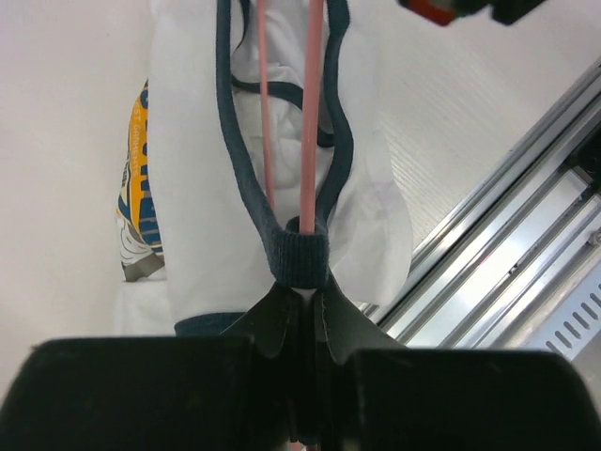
**How distant is the navy shoulder strap @ 299,260 from the point at 99,85? Use centimetres. Digits only. Not visible? Then just say can't see it.**
29.0

